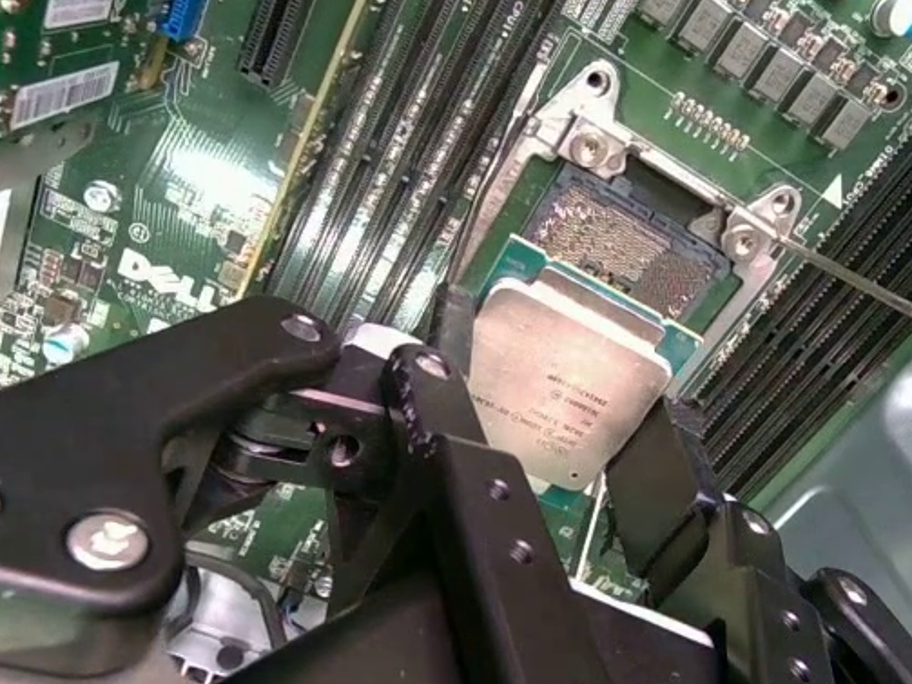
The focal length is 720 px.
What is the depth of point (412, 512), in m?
0.091
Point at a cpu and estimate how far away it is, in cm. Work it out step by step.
Position in the image: (572, 374)
Edges: (473, 327), (641, 420)
Size in the image = sqrt((641 - 473)**2 + (420 - 327)**2) = 192 px
Real size ~ 4.1 cm
Depth = focal length * real size / size in the image = 720 * 4.1 / 192 = 15.4 cm
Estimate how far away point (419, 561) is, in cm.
9.2
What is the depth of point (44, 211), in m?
0.179
